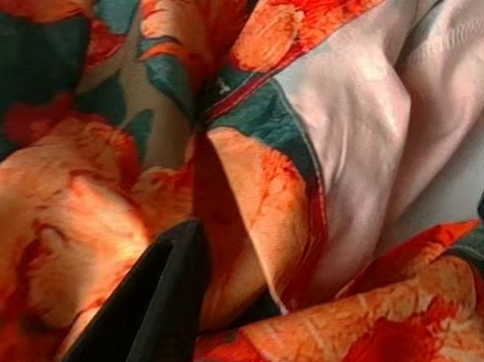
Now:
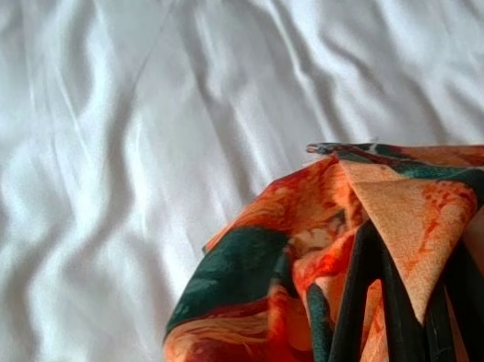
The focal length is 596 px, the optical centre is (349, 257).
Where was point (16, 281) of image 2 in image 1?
out of view
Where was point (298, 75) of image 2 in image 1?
out of view
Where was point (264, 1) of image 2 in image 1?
out of view
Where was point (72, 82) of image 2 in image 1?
out of view
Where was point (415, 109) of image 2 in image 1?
out of view
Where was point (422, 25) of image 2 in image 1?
out of view
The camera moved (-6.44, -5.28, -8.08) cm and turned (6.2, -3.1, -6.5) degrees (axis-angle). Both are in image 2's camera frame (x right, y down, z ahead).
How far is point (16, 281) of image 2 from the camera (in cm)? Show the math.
Match in image 1: out of view, so can't triangulate
Depth ~ 28.0 cm
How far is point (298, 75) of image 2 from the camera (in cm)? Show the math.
Match in image 1: out of view, so can't triangulate
Depth ~ 35.7 cm
